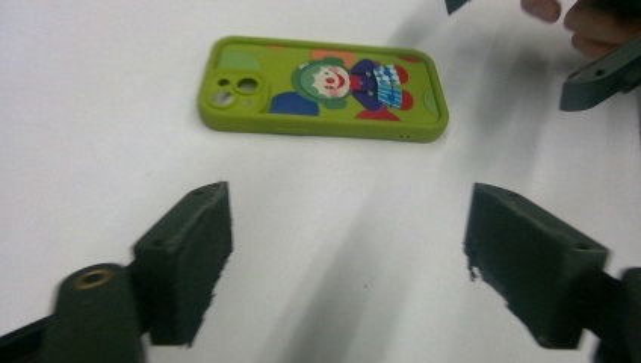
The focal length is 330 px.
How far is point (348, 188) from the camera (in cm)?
18.2
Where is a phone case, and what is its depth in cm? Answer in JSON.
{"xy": [295, 86], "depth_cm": 20.5}
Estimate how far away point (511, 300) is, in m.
0.078
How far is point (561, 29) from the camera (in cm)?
28.9
